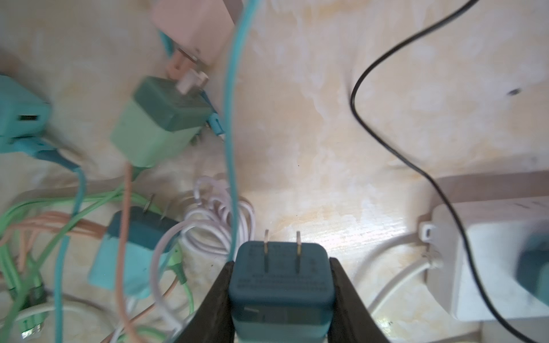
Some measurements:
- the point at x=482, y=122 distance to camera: 144 mm.
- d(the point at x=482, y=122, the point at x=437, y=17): 80 mm.
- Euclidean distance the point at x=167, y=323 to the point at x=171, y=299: 27 mm.
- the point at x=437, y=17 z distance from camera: 131 mm.
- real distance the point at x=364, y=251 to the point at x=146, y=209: 177 mm.
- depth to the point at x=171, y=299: 178 mm.
